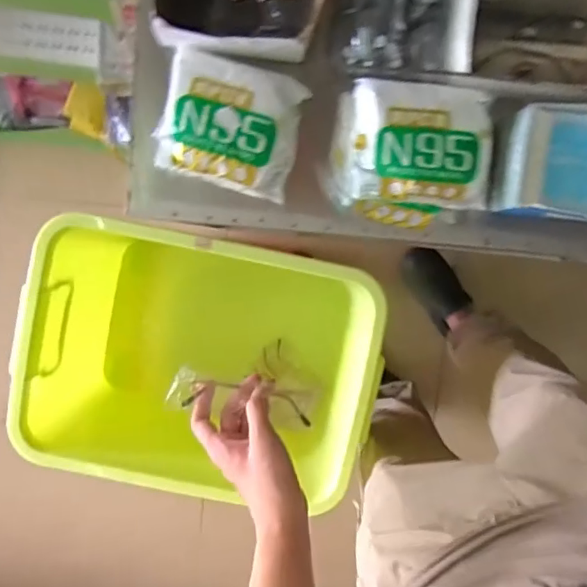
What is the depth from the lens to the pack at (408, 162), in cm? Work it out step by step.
Edges: (329, 152), (491, 152)
Real size across the view ≈ 16.8 cm
Size in the image = 491 - 329 = 162 px
Focal length ≈ 510 px
Depth = focal length · real size / size in the image = 510 · 16.8 / 162 = 52.9 cm
